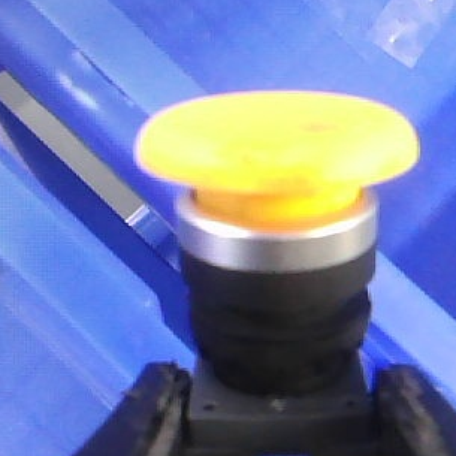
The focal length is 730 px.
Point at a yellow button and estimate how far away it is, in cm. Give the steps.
Position in the image: (269, 160)
Edge pixels: (136, 159), (416, 159)
Span in the image = 416 - 136 = 280 px
Actual span: about 4.1 cm
Distance from the camera = focal length * actual span / span in the image = 730 * 4.1 / 280 = 10.7 cm
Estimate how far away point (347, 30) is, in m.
0.402
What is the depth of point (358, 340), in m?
0.115
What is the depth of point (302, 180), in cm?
9.8
